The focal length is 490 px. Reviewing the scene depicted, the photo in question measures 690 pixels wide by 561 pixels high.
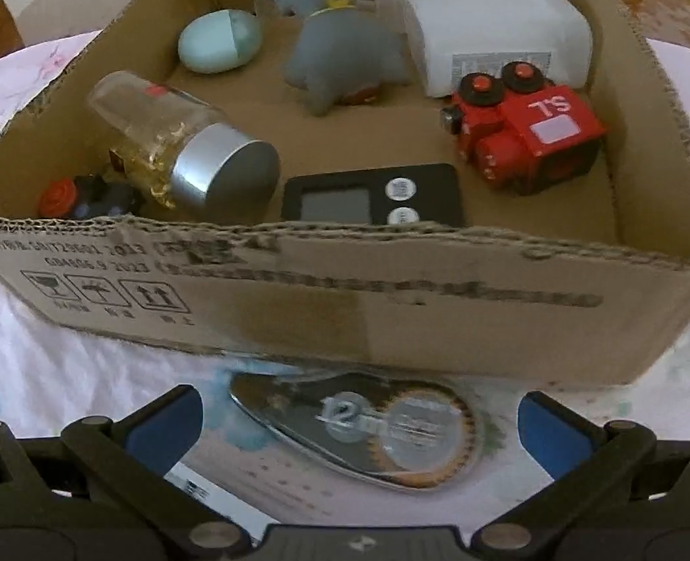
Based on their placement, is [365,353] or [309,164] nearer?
[365,353]

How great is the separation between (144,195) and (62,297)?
0.053 meters

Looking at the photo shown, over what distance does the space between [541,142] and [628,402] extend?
0.334 ft

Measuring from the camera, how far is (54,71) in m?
0.321

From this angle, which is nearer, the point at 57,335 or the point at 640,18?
the point at 57,335

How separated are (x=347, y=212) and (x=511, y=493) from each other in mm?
117

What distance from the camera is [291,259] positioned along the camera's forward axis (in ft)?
0.378

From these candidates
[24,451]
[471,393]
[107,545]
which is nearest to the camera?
[107,545]

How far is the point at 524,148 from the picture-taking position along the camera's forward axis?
0.554 ft

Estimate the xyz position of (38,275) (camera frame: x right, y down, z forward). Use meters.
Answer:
(-0.108, -0.002, 0.149)

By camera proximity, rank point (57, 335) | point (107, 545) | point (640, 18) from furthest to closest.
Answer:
point (640, 18), point (57, 335), point (107, 545)

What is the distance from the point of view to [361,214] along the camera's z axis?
18.2 centimetres

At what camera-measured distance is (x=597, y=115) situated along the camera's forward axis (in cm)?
20.6

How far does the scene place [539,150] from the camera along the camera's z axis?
16.3 centimetres

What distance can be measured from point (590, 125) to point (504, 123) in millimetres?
34

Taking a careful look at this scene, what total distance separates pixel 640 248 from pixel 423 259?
0.327 feet

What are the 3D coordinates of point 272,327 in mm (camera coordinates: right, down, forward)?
(-22, 14, 149)

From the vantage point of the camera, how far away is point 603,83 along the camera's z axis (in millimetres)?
196

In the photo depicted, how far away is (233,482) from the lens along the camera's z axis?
0.515 ft

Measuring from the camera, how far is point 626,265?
96 mm

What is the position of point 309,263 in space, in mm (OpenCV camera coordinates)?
(-8, -4, 115)

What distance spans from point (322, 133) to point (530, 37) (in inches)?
4.23

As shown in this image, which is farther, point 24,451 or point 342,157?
point 342,157
